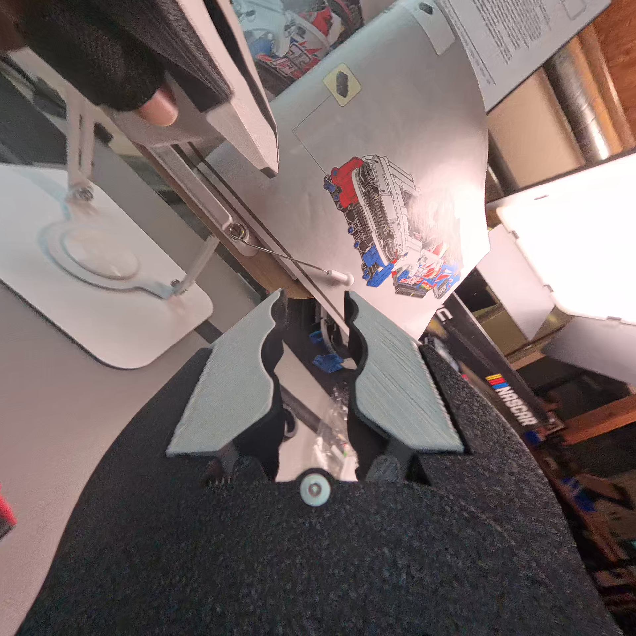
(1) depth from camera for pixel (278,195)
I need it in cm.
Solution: About 18.0 cm.
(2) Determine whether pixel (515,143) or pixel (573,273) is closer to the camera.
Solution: Pixel (573,273).
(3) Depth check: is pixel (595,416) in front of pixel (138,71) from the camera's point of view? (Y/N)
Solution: N.
